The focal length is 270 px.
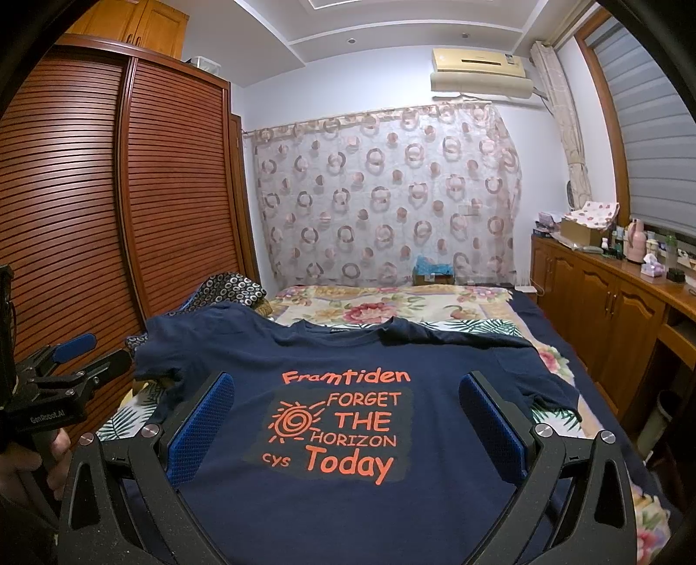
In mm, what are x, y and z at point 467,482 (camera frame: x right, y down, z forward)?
(121, 186, 206)

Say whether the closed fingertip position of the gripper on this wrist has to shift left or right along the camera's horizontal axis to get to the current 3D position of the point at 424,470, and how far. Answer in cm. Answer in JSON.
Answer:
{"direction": "right", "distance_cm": 7.9}

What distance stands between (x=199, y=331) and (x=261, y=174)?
6.872 feet

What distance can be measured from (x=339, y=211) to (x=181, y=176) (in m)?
1.367

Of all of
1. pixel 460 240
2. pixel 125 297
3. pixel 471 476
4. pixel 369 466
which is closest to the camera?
pixel 471 476

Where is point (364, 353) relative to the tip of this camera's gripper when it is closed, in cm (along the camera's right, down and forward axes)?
(2.8, 6.2, 34.2)

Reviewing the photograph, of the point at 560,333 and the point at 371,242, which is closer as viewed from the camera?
the point at 560,333

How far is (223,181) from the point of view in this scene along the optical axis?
1237 mm

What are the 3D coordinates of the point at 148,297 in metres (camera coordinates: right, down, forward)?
(-0.751, 0.002, 0.826)

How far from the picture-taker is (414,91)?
162.5 cm

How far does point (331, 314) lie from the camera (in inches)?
51.88

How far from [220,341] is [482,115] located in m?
2.232

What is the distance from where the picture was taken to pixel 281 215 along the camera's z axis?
2.247 meters

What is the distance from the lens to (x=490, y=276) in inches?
76.82

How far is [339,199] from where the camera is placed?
2.090 m

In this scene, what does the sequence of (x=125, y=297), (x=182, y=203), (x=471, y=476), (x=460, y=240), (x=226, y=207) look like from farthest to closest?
(x=460, y=240) → (x=226, y=207) → (x=182, y=203) → (x=125, y=297) → (x=471, y=476)

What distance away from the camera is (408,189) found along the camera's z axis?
193.8 cm

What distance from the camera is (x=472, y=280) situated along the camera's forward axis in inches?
78.77

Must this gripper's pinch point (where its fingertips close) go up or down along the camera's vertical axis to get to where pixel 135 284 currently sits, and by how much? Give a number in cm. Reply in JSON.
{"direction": "up", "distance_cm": 8.4}

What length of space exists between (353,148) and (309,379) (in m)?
1.993

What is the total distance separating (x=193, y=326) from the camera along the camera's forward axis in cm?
46.3

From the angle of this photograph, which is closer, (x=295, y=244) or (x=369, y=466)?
(x=369, y=466)

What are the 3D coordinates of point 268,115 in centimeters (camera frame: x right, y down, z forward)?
(-70.7, -163.5, 196.4)

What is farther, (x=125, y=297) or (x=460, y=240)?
(x=460, y=240)

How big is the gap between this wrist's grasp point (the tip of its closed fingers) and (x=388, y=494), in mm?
183

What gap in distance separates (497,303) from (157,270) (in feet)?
5.048

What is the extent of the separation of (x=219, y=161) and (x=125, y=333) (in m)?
0.972
